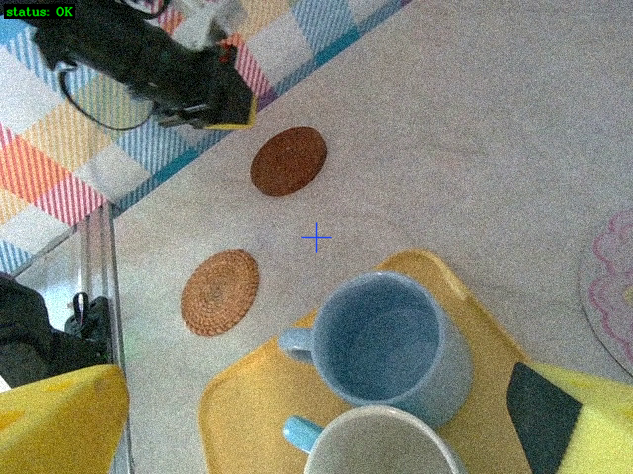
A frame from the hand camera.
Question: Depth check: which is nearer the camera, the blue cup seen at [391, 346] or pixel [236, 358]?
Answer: the blue cup seen at [391, 346]

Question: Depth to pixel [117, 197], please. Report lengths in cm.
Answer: 68.5 centimetres

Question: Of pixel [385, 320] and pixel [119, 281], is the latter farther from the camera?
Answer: yes

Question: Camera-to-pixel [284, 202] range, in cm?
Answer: 48.2 centimetres

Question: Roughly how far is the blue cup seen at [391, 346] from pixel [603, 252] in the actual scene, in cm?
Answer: 18.0 centimetres

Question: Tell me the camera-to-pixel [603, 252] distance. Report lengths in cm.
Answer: 29.7 centimetres

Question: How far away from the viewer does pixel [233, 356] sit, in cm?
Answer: 39.6 centimetres

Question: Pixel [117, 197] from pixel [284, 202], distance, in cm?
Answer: 37.2 centimetres

